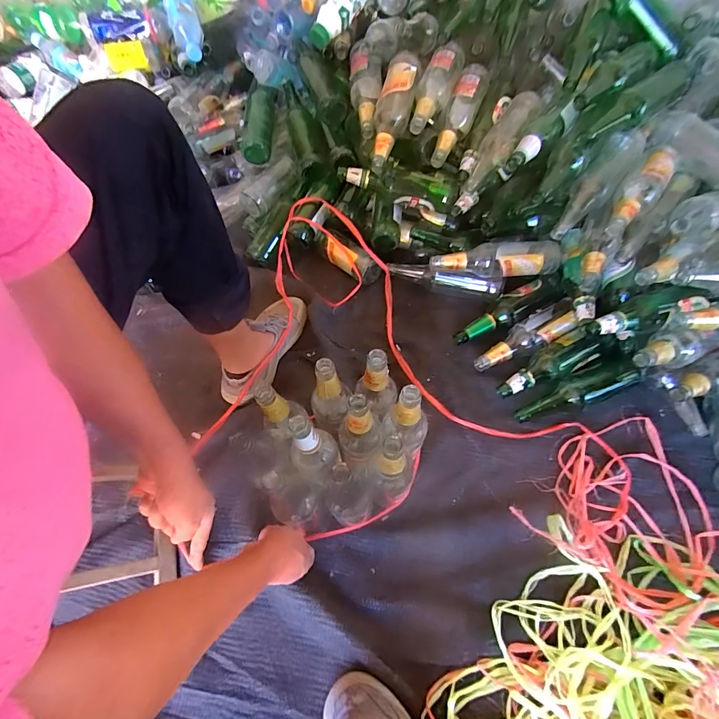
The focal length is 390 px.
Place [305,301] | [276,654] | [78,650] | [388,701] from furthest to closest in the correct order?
[305,301]
[276,654]
[388,701]
[78,650]

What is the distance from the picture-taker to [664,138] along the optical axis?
0.763 meters

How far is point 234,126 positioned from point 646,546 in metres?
1.275

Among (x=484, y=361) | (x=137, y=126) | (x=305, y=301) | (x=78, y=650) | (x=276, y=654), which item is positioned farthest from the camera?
(x=305, y=301)

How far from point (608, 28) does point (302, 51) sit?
2.193 ft

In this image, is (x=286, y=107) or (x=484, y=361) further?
(x=286, y=107)

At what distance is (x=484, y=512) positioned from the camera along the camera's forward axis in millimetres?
656

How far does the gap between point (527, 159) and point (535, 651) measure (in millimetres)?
802

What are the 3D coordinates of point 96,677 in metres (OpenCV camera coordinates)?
(-0.175, 0.211, 0.258)

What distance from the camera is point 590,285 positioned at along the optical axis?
0.672 metres

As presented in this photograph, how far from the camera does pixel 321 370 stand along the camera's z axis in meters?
0.528

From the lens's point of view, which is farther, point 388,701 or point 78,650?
point 388,701

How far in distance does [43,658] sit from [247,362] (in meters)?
0.528

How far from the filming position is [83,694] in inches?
9.79

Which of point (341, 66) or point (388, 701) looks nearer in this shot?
point (388, 701)

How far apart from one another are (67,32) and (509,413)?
1.424m

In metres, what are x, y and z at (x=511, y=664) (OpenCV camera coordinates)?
(0.214, 0.430, 0.547)

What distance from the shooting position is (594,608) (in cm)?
55.9

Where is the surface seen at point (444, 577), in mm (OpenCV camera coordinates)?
(135, 345, 613)

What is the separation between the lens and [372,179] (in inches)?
32.56

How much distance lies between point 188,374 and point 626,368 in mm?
880

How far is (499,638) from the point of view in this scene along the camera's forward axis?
0.553m

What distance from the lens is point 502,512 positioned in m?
0.652
